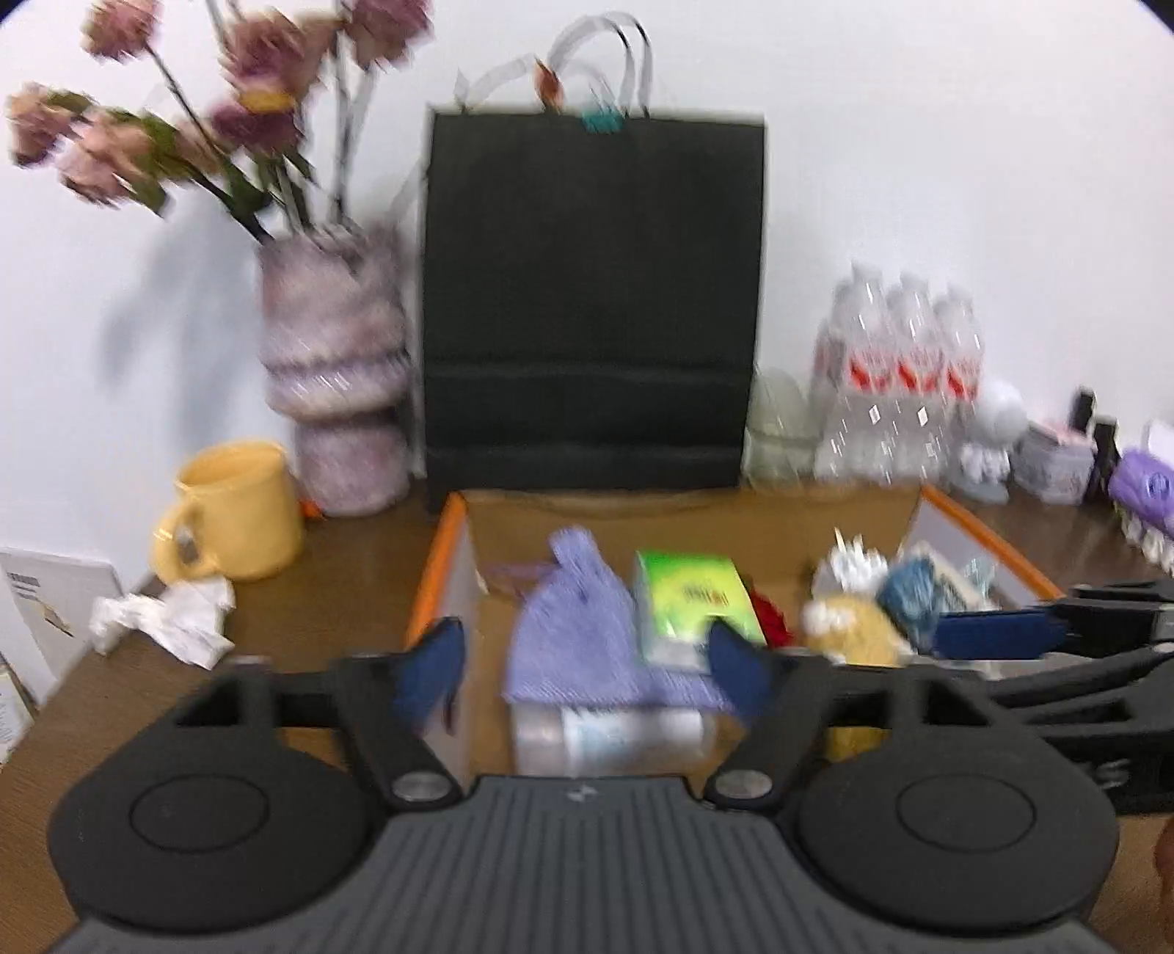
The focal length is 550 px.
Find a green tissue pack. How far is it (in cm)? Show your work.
Location: (682, 591)
Edge pixels: (636, 608), (756, 617)
Size in pixels = √((756 - 636)² + (617 - 608)²) = 120 px
Real size ≈ 5.3 cm
Depth = focal length × real size / size in pixels = 550 × 5.3 / 120 = 24.3 cm
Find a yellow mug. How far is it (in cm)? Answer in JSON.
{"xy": [238, 508], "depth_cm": 32.7}
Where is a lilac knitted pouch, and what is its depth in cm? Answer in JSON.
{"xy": [572, 654], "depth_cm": 22.3}
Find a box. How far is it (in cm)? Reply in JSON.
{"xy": [776, 538], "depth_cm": 34.4}
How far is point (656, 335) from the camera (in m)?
0.388
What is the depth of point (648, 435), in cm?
41.8
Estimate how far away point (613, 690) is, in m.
0.204
